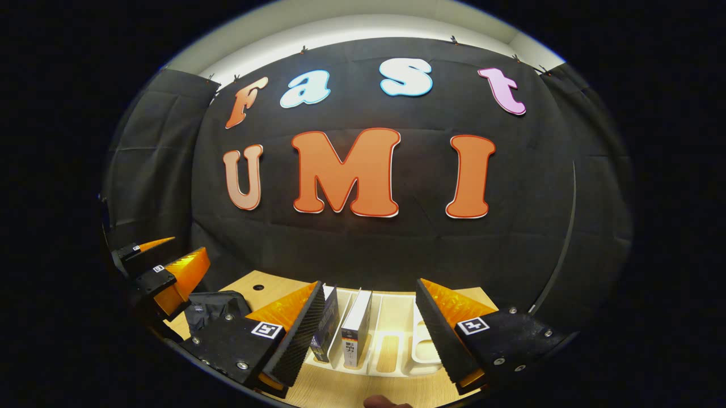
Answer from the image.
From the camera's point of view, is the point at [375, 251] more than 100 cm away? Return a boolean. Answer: false
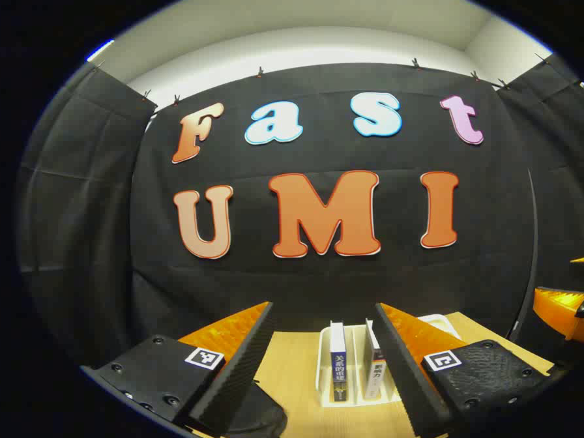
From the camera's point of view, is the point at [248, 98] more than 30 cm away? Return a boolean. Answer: true
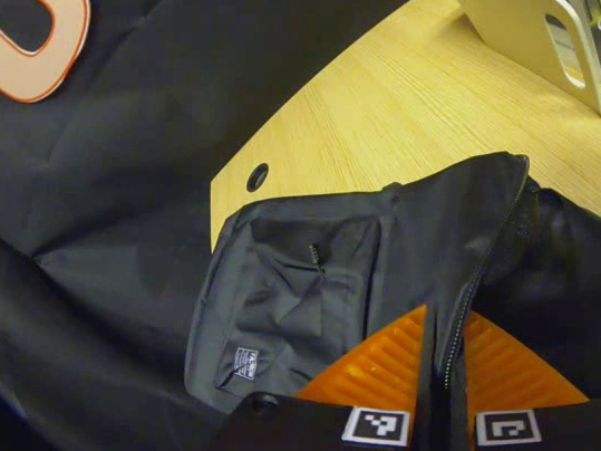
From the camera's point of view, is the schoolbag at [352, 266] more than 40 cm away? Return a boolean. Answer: false
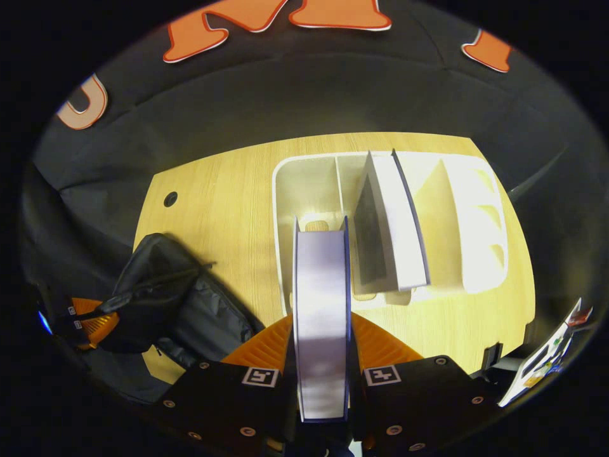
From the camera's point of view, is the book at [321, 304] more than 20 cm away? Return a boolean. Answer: false
